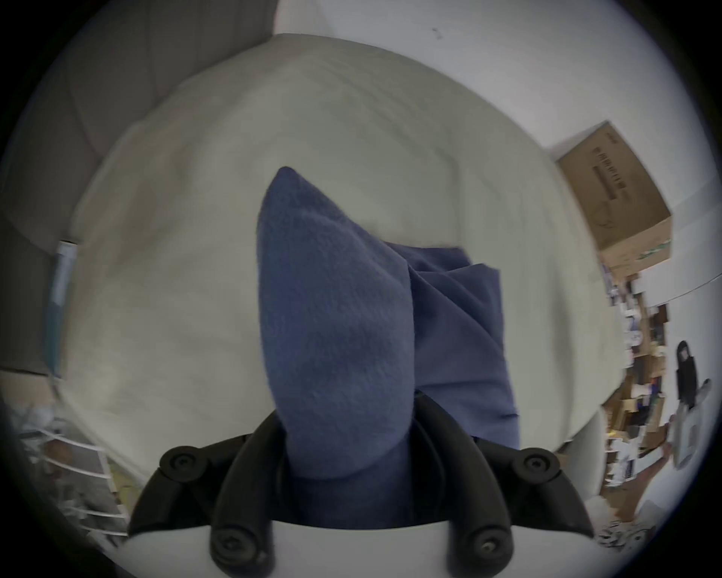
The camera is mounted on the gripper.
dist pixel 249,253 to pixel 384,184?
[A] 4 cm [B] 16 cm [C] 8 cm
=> B
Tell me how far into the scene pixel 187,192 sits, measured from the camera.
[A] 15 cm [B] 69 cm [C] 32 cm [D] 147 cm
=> A
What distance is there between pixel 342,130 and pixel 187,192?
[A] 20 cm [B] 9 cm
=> A
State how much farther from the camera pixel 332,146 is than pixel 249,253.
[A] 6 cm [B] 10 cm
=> A
